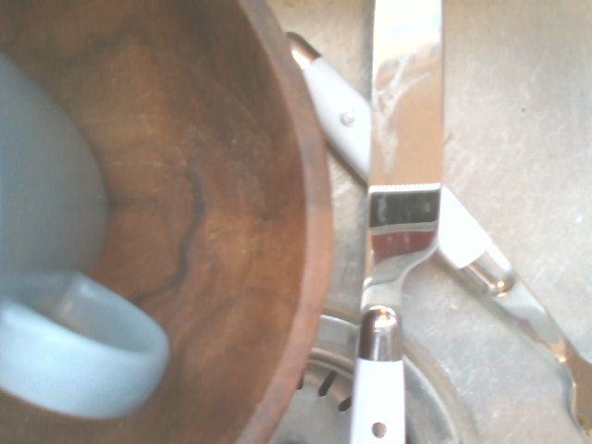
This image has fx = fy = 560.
Input: Quick one: depth of the knife at pixel (404, 157), in mm?
Output: 165 millimeters.
Input: Quick one: depth of the white-handled utensil at pixel (335, 102), in mm?
Output: 169 millimeters.
Input: Quick one: depth of the surface at (316, 398), in mm?
Output: 187 millimeters.
Input: Quick one: depth of the drain grate at pixel (324, 379), in mm?
Output: 186 millimeters.
Input: Quick one: depth of the surface at (159, 181), in mm?
Output: 170 millimeters.
Input: Quick one: depth of the surface at (239, 141), in mm?
Output: 159 millimeters.
Input: Could you work out the distance between the surface at (456, 416) and the white-handled utensil at pixel (335, 102), in mm?
Output: 105 millimeters.
